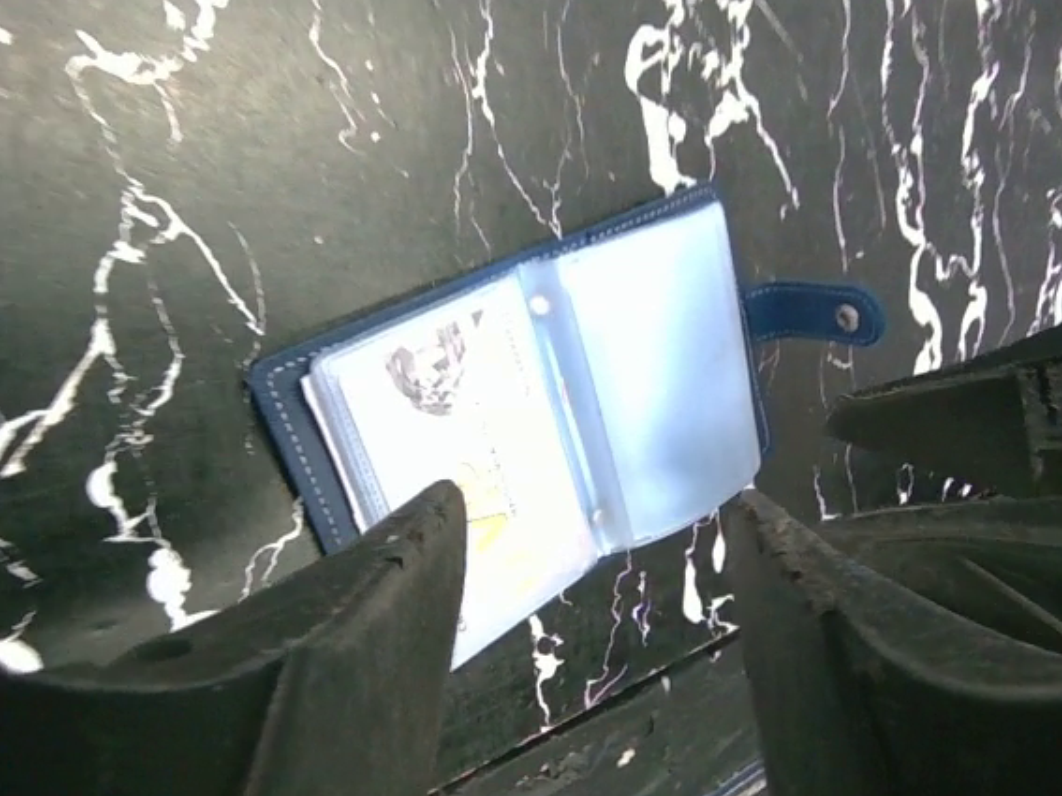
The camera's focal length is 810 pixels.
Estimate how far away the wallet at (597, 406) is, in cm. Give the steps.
Physical size ≈ 18.1 cm
Edges: (315, 532), (861, 290)
Apparent size = √((861 - 315)² + (532 - 290)²) = 597 px
Depth = focal length · physical size / apparent size = 810 · 18.1 / 597 = 24.6 cm
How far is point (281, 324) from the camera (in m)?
0.194
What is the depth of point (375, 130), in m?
0.200
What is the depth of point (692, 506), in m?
0.265
